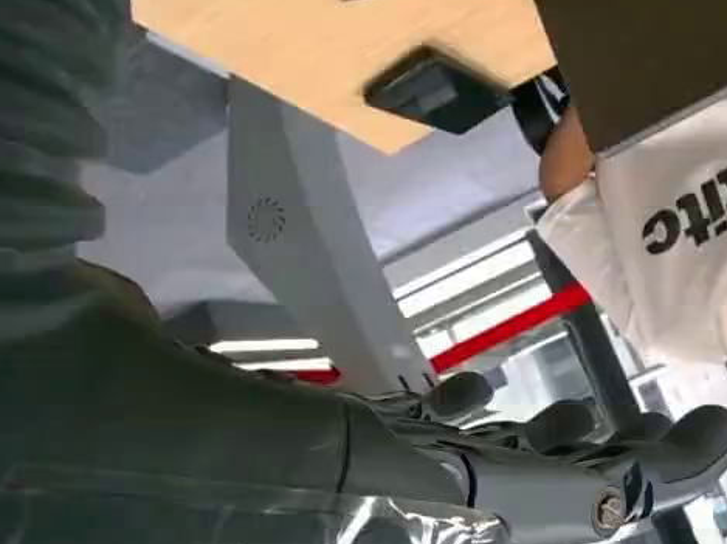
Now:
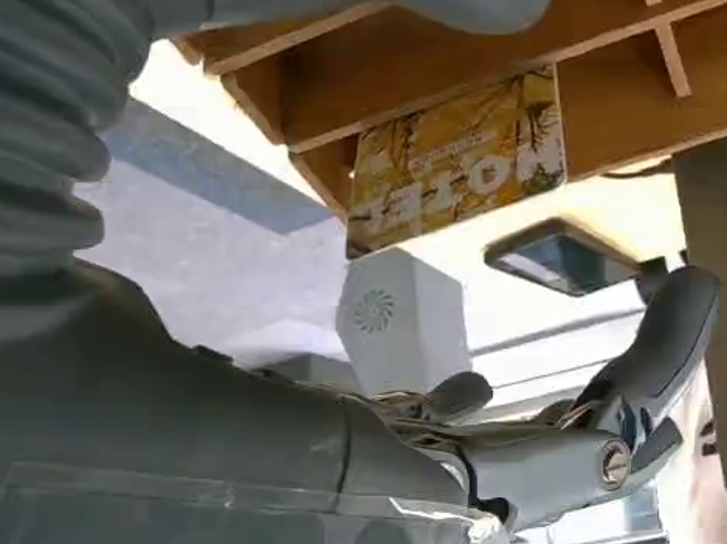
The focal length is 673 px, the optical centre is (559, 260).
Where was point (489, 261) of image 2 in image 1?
[368, 99]
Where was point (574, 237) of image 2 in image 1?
[444, 63]
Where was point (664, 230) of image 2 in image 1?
[529, 51]
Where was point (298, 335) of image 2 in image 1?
[194, 284]
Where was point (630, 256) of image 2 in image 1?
[502, 83]
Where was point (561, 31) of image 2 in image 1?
out of view
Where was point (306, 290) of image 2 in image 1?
[191, 233]
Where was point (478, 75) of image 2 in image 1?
out of view
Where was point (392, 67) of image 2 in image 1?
out of view
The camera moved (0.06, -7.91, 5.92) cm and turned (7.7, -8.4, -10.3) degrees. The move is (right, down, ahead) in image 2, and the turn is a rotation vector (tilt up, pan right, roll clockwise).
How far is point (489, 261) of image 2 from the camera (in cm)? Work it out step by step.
Match in image 1: (368, 99)
Lens distortion: small
Corrected for the turn = (368, 99) rotated by (-7.7, 8.4, 10.3) degrees = (496, 174)
Disparity in y = 174 - 261 = -87 px
Pixels from centre = 174 - 260 = -86 px
Depth = (focal length * move down - pixels from centre * move ahead) / disparity = (673 * (-7.91) - (-86) * 5.92) / (-87) = (-5323.43 - (-509.12)) / (-87) = -4814.31 / (-87) = 55.3 cm
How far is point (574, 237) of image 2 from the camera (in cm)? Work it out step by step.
Match in image 1: (444, 63)
Lens distortion: small
Corrected for the turn = (444, 63) rotated by (-7.7, 8.4, 10.3) degrees = (573, 151)
Disparity in y = 151 - 237 = -86 px
Pixels from centre = 151 - 260 = -109 px
Depth = (focal length * move down - pixels from centre * move ahead) / disparity = (673 * (-7.91) - (-109) * 5.92) / (-86) = (-5323.43 - (-645.28)) / (-86) = -4678.15 / (-86) = 54.4 cm
